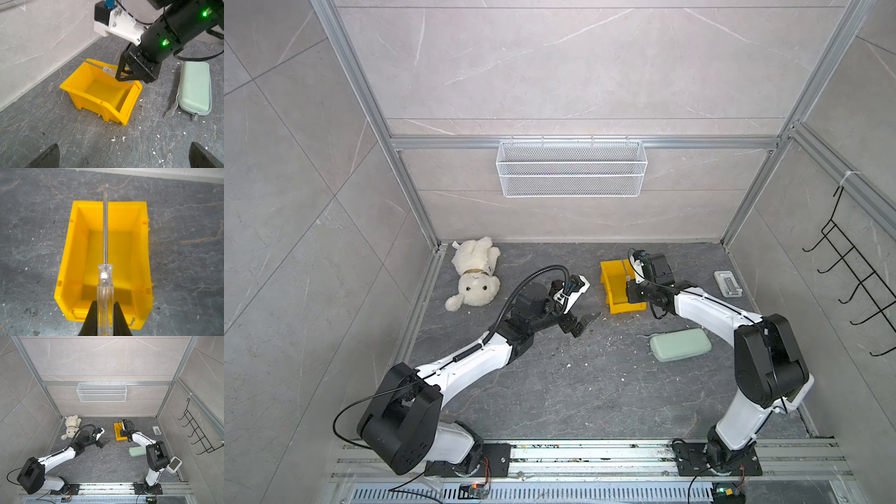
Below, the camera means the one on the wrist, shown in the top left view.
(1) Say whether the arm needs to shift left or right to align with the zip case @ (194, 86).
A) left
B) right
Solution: B
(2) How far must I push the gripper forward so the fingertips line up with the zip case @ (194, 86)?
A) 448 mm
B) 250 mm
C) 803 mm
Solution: B
